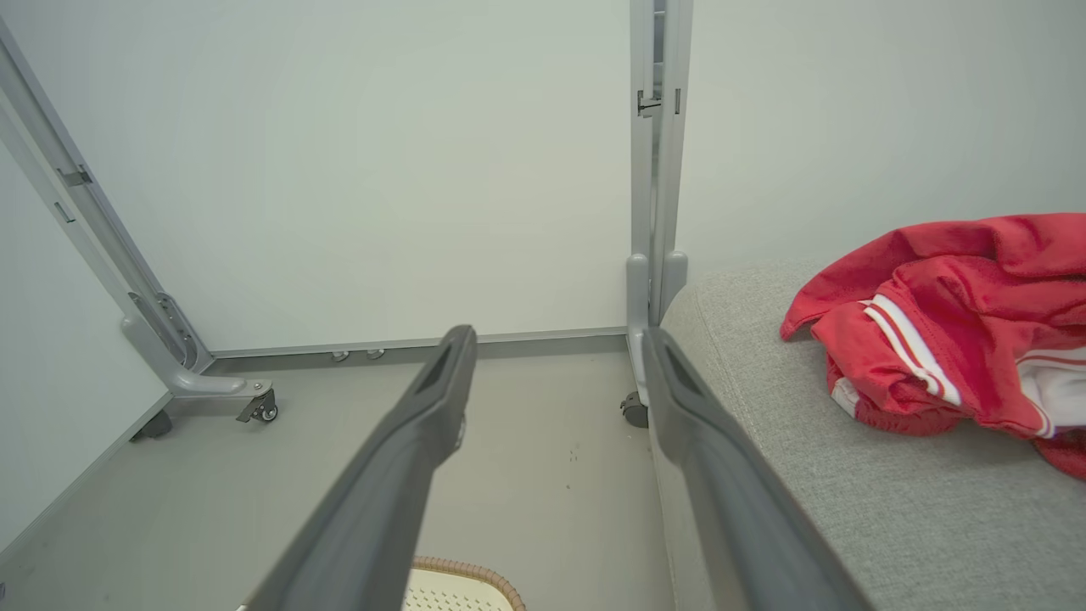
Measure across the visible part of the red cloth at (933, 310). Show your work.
Real size ~ 12.8 cm
Endpoints: (933, 223), (933, 434)
Size in the image = 434 - 223 = 211 px
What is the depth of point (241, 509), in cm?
67.1
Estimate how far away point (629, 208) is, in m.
0.713
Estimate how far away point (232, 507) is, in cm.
67.6
